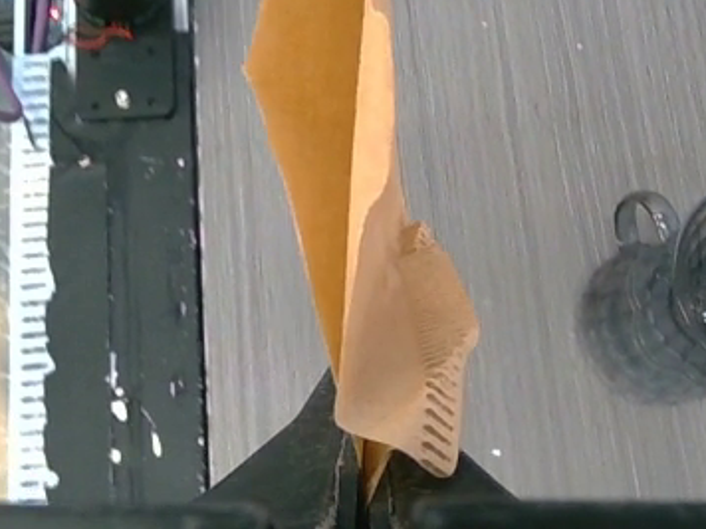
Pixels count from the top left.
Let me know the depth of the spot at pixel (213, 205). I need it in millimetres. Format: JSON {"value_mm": 553}
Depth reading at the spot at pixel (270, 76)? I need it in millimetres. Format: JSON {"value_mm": 83}
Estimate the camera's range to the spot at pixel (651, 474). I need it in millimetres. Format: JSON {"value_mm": 509}
